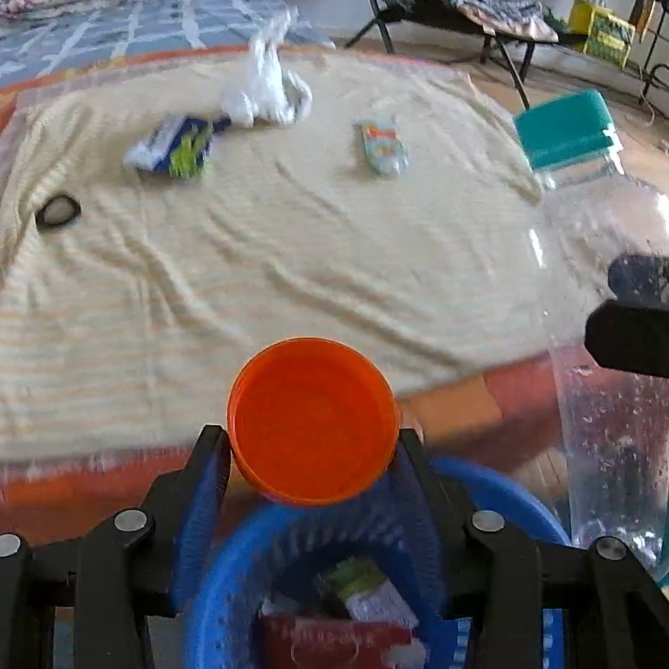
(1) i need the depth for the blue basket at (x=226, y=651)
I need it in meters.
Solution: about 0.234 meters
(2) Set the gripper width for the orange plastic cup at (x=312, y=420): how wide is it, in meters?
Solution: about 0.046 meters
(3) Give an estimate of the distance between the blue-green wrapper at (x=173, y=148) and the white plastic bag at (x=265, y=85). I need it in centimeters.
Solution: about 9.3 centimeters
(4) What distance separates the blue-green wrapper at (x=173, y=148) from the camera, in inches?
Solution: about 12.7 inches
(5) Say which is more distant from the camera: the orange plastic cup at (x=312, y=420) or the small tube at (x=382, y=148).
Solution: the small tube
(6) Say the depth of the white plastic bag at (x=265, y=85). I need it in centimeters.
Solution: about 32.4 centimeters
